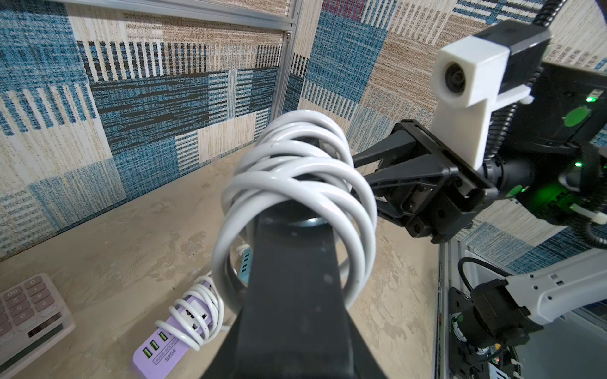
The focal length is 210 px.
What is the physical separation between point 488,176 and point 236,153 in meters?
0.662

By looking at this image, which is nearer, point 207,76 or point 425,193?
point 425,193

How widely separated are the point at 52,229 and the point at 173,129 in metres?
0.290

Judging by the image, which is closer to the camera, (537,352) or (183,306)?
(183,306)

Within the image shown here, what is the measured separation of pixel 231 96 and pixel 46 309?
558mm

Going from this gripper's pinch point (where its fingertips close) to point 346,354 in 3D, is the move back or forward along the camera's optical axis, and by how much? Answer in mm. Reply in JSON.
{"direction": "back", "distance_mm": 37}

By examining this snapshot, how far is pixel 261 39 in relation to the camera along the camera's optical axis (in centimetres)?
62.0

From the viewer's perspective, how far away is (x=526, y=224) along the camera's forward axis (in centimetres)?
57.7

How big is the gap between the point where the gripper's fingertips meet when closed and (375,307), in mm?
451

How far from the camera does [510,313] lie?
1.218ft

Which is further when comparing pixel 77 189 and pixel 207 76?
pixel 207 76

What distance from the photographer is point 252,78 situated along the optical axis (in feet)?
2.180

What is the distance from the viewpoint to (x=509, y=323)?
1.215 ft

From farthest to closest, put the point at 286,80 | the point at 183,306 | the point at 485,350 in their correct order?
the point at 286,80 → the point at 485,350 → the point at 183,306

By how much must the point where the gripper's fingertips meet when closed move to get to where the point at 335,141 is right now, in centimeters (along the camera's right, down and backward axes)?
(2.3, -7.3, -2.5)

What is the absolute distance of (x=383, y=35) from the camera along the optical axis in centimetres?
58.0

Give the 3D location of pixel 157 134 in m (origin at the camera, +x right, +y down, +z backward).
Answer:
(-0.319, -0.109, -0.499)

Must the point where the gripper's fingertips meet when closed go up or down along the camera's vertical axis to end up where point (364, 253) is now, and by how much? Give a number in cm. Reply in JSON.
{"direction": "up", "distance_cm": 1.9}

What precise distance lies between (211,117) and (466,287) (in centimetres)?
81.6

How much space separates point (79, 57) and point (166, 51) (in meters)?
0.146

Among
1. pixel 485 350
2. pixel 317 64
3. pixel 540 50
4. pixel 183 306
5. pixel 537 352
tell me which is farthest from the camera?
pixel 317 64

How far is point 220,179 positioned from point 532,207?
610 millimetres

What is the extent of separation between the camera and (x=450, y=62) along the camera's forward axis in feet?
0.453

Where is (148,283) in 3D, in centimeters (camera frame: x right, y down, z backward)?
(-26.1, 16.8, -38.1)

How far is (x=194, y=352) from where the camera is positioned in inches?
12.95

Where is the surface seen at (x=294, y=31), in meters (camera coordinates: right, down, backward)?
(0.003, -0.460, -0.684)

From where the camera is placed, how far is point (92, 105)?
0.369 meters
